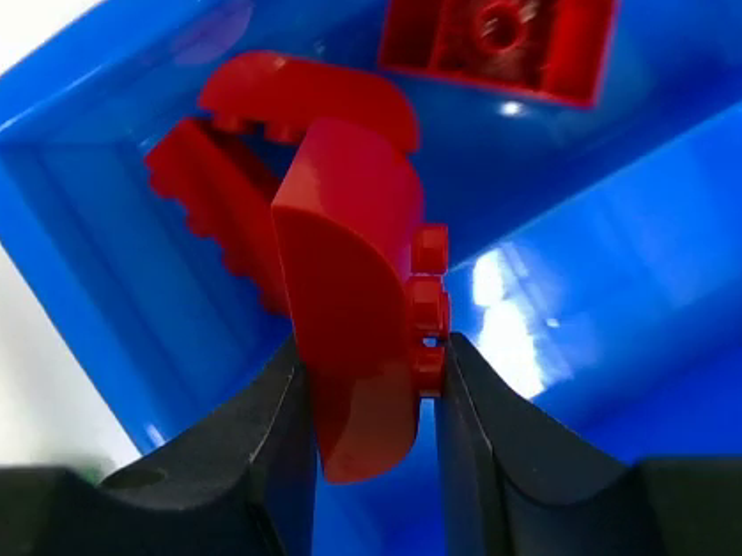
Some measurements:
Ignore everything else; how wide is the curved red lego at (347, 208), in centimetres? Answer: roughly 2.6 centimeters
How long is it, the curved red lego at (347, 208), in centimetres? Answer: roughly 6.2 centimeters
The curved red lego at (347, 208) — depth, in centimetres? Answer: roughly 10.7 centimeters
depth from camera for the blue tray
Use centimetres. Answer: roughly 23.0 centimeters
